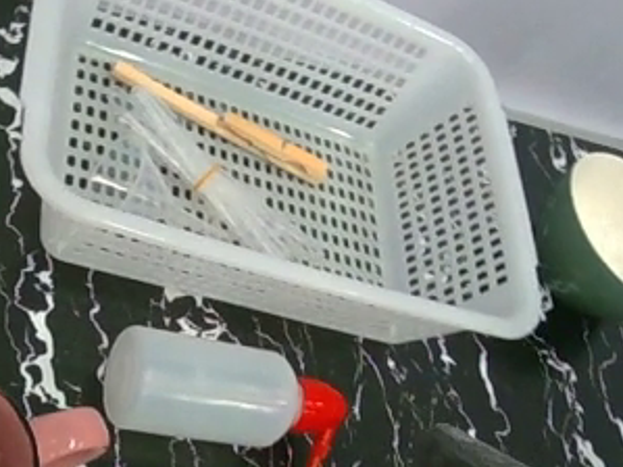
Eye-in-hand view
measured depth of point [601, 411]: 704 millimetres
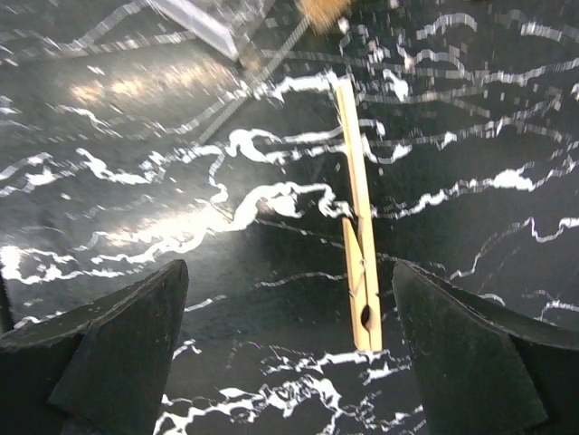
measured depth of point [466, 243]: 244 millimetres
